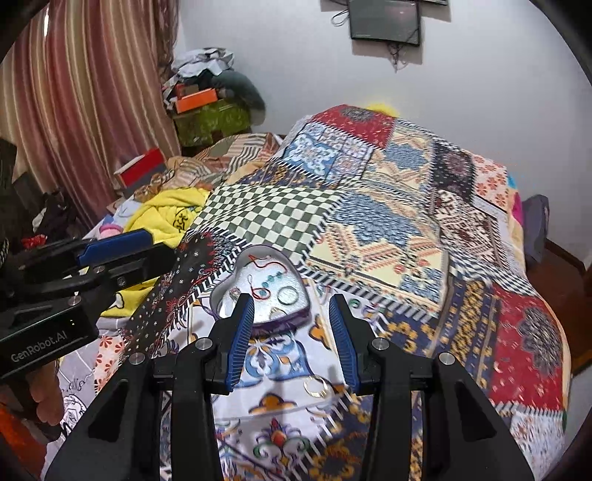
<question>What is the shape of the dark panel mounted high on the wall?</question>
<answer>The dark panel is rectangular.</answer>
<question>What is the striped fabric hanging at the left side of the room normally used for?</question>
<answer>Covering a window</answer>
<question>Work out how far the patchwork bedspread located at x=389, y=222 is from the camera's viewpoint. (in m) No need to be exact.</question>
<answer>0.29 m</answer>
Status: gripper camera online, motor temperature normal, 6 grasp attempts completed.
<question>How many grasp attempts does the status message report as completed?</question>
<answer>The status message reports 6 completed grasp attempts.</answer>
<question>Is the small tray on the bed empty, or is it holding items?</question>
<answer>Holding several items</answer>
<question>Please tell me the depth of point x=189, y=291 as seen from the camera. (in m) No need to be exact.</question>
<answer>0.27 m</answer>
